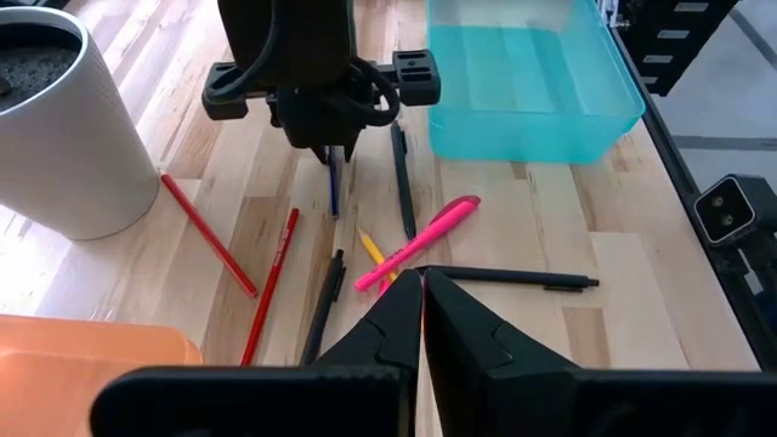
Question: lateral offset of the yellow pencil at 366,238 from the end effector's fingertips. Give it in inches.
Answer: 1.3 to the left

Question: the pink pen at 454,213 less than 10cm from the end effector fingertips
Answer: no

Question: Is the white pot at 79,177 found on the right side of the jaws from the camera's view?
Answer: no

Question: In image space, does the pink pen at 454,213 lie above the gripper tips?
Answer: yes

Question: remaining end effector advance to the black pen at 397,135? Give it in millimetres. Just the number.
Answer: 306

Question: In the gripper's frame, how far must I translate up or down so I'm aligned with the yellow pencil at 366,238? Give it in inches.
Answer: 2.8 down

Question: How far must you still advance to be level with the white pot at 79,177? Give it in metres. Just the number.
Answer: 0.174

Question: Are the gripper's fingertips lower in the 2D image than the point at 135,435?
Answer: no

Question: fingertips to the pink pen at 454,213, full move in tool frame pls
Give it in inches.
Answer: 1.7 to the right, 2.1 down and 8.8 forward

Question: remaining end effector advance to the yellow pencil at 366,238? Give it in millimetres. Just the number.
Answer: 211

